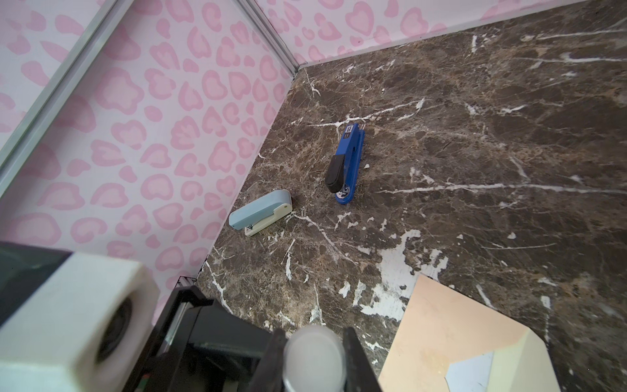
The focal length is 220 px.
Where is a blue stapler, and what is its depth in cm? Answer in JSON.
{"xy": [347, 163], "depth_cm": 40.3}
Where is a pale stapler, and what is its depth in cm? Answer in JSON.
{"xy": [261, 212], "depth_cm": 47.4}
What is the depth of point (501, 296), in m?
0.251
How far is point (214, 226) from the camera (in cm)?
69.5
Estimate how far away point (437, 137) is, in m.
0.363
